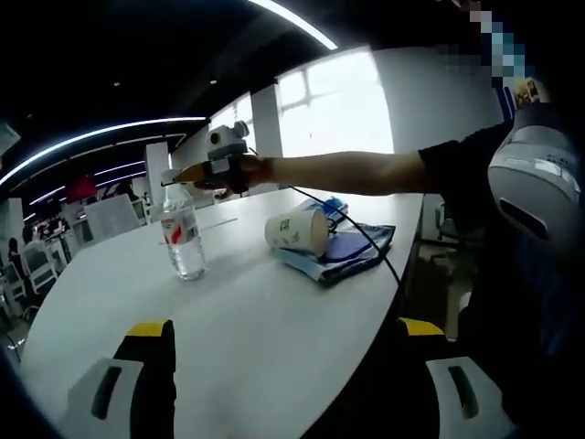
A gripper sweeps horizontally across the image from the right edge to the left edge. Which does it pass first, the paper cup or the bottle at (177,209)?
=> The paper cup.
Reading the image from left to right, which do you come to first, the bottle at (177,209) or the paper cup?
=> The bottle.
